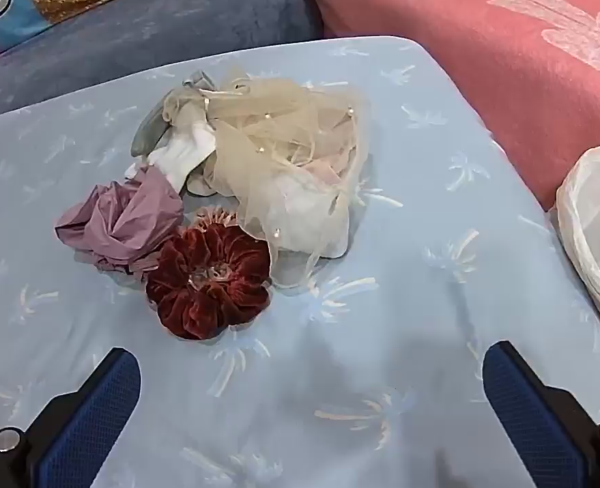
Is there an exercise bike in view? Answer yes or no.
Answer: No
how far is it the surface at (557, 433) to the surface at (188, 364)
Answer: About 23 centimeters
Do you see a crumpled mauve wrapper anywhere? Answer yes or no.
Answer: Yes
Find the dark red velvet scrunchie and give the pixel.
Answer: (209, 284)
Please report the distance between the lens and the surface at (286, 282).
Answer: About 28 centimeters
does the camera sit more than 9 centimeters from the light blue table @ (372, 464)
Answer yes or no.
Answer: Yes
